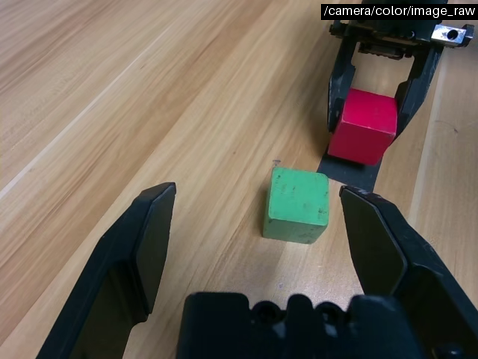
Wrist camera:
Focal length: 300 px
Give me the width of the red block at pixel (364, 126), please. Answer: Just about 42 mm.
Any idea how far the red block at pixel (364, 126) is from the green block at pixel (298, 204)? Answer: It's about 78 mm.
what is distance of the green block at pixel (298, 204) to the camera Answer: 196 mm from the camera.
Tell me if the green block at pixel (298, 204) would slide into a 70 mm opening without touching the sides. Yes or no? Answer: Yes.
